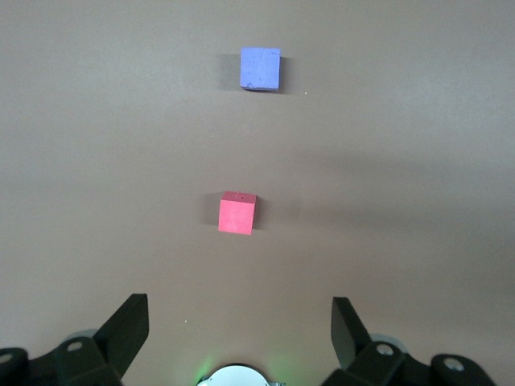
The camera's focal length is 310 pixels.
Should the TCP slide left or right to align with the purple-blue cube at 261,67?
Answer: right
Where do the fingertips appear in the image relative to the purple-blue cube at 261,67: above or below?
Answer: below
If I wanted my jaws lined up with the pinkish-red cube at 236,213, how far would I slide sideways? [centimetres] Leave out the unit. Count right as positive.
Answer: -3
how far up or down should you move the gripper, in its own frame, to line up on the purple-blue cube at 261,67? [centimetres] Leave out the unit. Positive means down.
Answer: -23
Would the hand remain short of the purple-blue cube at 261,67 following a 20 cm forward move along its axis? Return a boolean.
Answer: true
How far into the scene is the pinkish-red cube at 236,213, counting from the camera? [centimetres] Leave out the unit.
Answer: 55
